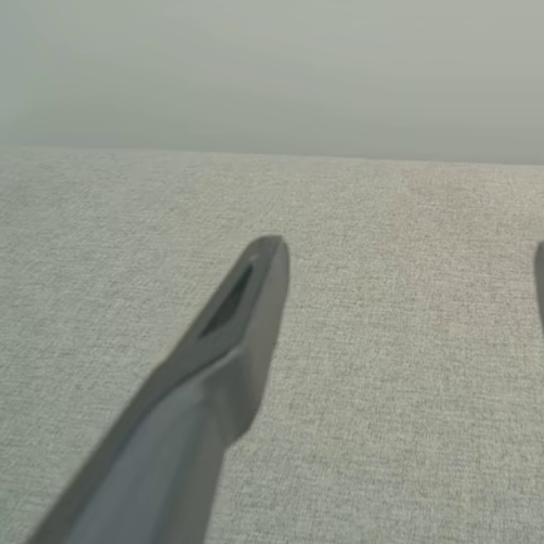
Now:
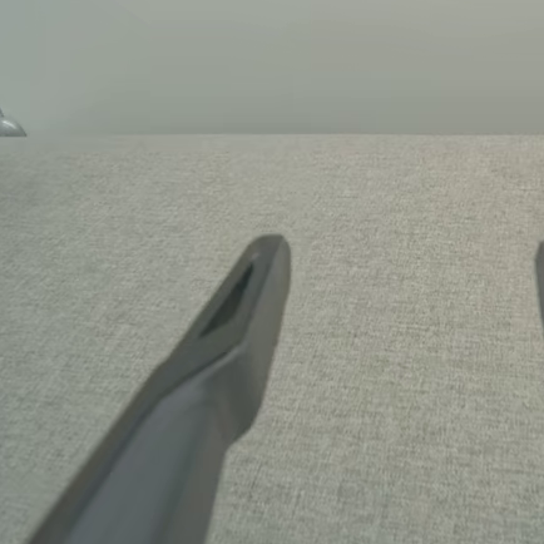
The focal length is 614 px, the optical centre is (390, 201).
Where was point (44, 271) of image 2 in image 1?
[45, 258]
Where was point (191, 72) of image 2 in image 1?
[147, 91]
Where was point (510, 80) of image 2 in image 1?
[432, 114]
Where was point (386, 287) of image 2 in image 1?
[324, 274]
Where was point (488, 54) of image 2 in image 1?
[413, 91]
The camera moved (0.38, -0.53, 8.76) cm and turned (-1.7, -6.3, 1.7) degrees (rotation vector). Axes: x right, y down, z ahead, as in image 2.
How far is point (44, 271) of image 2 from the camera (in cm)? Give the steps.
Same point in image 1: (45, 258)
Lens distortion: small
With the camera's turn undone = (45, 258) rotated by (1.7, 6.3, -1.7) degrees = (131, 246)
Shift in x = 131 − 44 = 87 px
Pixels from centre = 131 − 390 = -259 px
Depth = (focal length × move right − pixels from centre × move ahead) / shift = (614 × 0.38 − (-259) × 8.76) / 87 = (233.32 − (-2268.84)) / 87 = 2502.16 / 87 = 28.8 cm
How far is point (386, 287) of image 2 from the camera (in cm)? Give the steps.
Same point in image 1: (324, 274)
Lens distortion: small
With the camera's turn undone = (324, 274) rotated by (1.7, 6.3, -1.7) degrees = (394, 256)
Shift in y = 256 − 287 = -31 px
Pixels from centre = 256 − 201 = 55 px
Depth = (focal length × move down − pixels from centre × move ahead) / shift = (614 × (-0.53) − 55 × 8.76) / (-31) = (-325.42 − 481.8) / (-31) = -807.22 / (-31) = 26.0 cm
